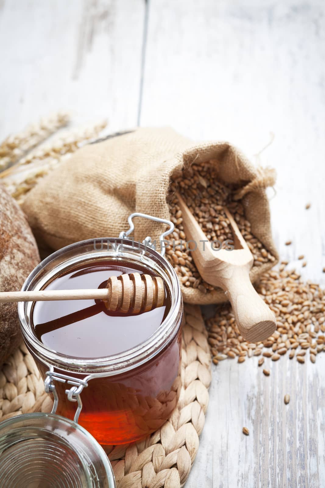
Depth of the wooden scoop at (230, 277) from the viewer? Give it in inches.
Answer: 19 inches.
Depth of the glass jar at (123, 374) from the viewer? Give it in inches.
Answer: 16 inches.
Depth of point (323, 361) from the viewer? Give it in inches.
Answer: 21 inches.
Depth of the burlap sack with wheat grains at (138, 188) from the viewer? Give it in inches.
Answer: 20 inches.
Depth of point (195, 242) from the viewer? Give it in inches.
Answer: 20 inches.
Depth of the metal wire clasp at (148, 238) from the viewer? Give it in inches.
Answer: 18 inches.
